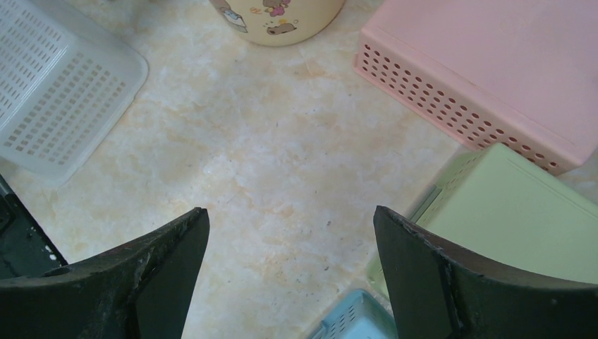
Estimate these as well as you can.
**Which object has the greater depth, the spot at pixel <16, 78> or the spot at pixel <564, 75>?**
the spot at pixel <16, 78>

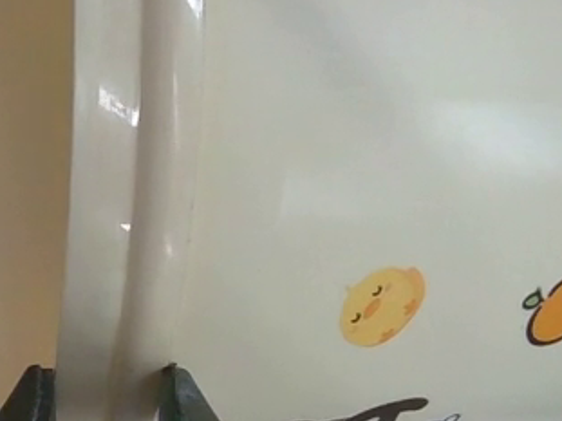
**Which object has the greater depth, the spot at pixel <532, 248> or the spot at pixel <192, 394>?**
the spot at pixel <532, 248>

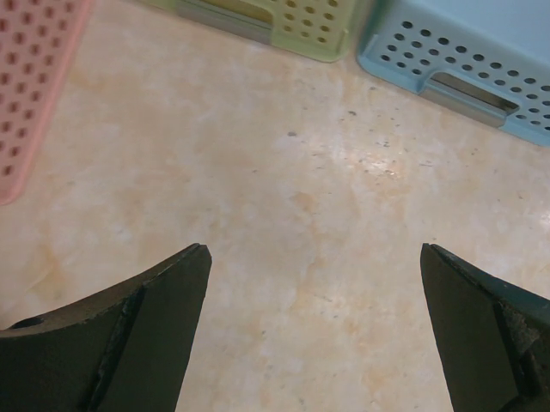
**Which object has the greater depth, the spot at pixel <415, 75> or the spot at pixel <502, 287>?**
the spot at pixel <415, 75>

